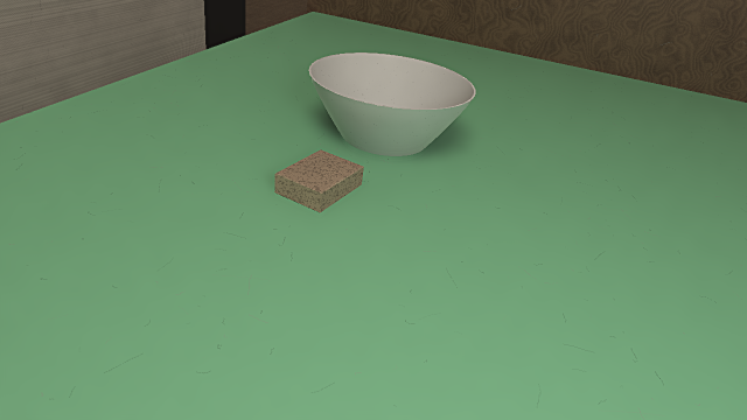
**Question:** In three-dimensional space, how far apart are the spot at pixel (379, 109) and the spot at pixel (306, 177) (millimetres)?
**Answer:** 85 millimetres

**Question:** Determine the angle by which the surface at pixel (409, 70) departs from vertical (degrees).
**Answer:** 27 deg

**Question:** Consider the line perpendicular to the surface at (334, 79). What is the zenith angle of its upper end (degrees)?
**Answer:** 60 deg

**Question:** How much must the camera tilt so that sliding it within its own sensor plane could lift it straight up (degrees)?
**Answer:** 31 deg

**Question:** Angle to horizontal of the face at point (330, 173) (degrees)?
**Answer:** 0 deg

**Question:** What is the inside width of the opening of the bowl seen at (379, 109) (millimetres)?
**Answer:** 149 millimetres

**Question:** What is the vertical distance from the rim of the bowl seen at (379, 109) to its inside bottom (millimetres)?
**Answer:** 55 millimetres

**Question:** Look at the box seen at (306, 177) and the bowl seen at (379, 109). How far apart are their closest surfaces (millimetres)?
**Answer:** 38 millimetres

